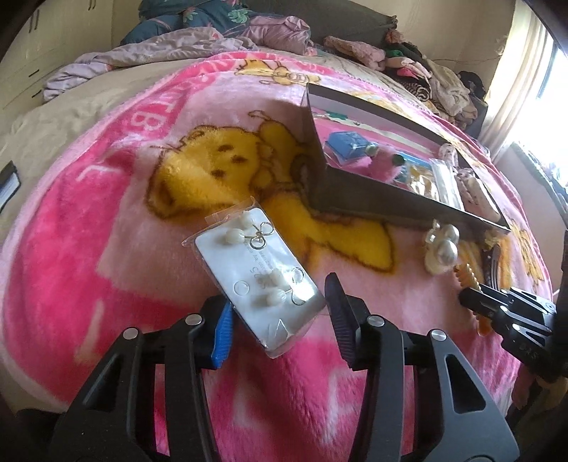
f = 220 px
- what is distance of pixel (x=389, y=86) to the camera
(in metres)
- From where the picture was taken, pixel (x=389, y=86) is about 0.872 m away.
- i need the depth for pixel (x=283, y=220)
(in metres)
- The photo places pixel (x=283, y=220) at a depth of 0.149 m.
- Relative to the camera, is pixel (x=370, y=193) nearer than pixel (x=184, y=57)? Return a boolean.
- true
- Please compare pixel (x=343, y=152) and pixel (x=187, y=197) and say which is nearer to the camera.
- Between pixel (x=343, y=152) and pixel (x=187, y=197), the one that comes first in depth is pixel (x=187, y=197).
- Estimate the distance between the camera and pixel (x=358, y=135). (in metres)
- The distance from the camera to pixel (x=358, y=135) comes out to 0.213 m.
